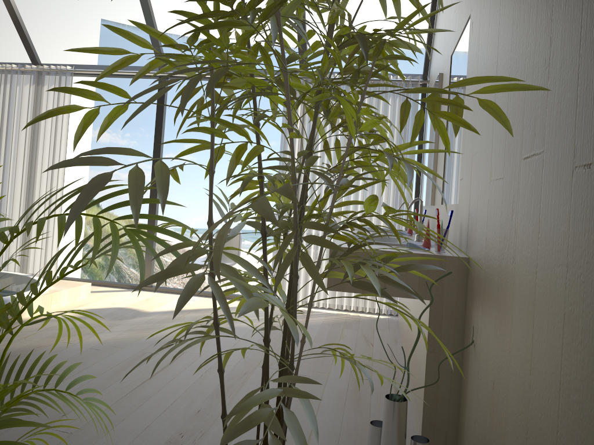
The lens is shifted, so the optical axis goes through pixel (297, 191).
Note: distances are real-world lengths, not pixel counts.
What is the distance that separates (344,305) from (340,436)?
2415mm

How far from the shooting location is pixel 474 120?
2028mm

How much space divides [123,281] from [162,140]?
10.4 meters

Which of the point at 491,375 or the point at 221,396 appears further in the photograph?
the point at 491,375

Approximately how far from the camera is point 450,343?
76.6 inches

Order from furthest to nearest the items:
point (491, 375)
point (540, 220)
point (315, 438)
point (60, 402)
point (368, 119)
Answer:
1. point (60, 402)
2. point (315, 438)
3. point (491, 375)
4. point (368, 119)
5. point (540, 220)

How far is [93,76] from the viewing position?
16.7 feet

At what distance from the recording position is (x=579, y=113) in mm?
933

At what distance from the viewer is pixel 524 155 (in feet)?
4.20

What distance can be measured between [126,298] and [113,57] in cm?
1121

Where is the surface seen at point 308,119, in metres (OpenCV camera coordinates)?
(0.11, -0.65, 4.63)

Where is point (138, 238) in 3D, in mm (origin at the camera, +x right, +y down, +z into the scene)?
(-290, 86, 942)

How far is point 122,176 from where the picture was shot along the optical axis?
46.7 ft

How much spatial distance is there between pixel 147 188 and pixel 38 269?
4.59m

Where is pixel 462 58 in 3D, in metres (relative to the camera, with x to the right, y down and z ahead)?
(0.81, -0.66, 2.53)

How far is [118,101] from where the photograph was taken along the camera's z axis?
14.2 metres

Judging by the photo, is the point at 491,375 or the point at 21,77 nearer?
the point at 491,375

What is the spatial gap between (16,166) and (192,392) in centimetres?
361

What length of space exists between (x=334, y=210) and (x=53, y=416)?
2.90 m

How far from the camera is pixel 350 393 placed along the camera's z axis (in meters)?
2.57

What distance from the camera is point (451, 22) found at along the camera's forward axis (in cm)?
308

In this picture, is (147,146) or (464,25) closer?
(464,25)

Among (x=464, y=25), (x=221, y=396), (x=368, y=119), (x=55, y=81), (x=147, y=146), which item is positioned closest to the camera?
(x=221, y=396)
